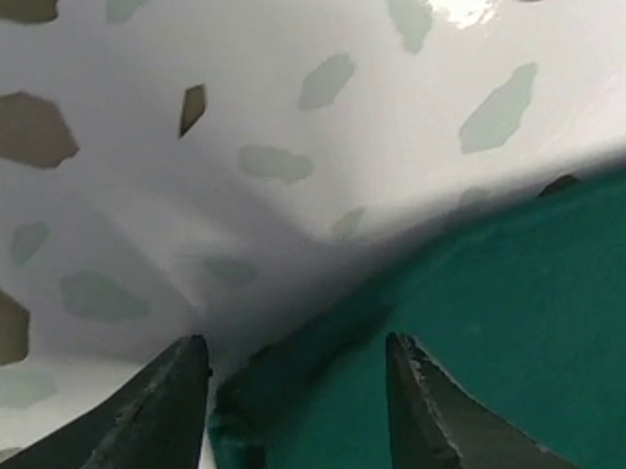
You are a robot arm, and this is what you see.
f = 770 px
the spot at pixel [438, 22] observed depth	12 centimetres.
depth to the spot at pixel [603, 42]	14 centimetres.
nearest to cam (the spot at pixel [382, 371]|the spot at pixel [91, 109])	The spot at pixel [91, 109].
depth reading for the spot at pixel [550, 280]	17 centimetres.
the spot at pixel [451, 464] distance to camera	9 centimetres.
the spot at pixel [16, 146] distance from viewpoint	11 centimetres.
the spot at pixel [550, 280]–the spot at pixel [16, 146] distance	11 centimetres.
